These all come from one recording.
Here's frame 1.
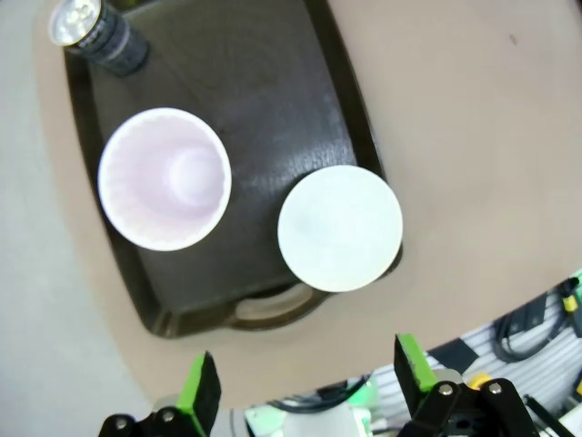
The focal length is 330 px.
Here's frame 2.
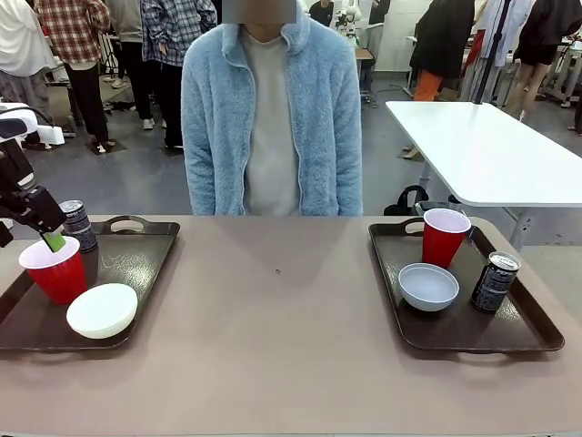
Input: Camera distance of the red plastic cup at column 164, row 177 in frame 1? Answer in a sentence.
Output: From where the picture was taken, the red plastic cup at column 164, row 177 in frame 1 is about 31.0 centimeters away.
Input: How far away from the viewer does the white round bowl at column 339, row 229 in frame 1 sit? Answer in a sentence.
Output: The estimated depth of the white round bowl at column 339, row 229 in frame 1 from the camera is 28.8 centimeters.
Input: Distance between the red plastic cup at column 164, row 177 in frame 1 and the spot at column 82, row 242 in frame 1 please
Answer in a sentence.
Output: Taking depth into account, the red plastic cup at column 164, row 177 in frame 1 and the spot at column 82, row 242 in frame 1 are 13.2 centimeters apart.
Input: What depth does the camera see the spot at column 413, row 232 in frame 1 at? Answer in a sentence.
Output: The z-distance from the camera to the spot at column 413, row 232 in frame 1 is 34.4 centimeters.
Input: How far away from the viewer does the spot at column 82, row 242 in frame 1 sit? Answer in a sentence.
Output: The spot at column 82, row 242 in frame 1 has a depth from the camera of 32.5 centimeters.
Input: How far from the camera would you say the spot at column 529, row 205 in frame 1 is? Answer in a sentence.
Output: In camera coordinates, the spot at column 529, row 205 in frame 1 has a depth of 34.8 centimeters.
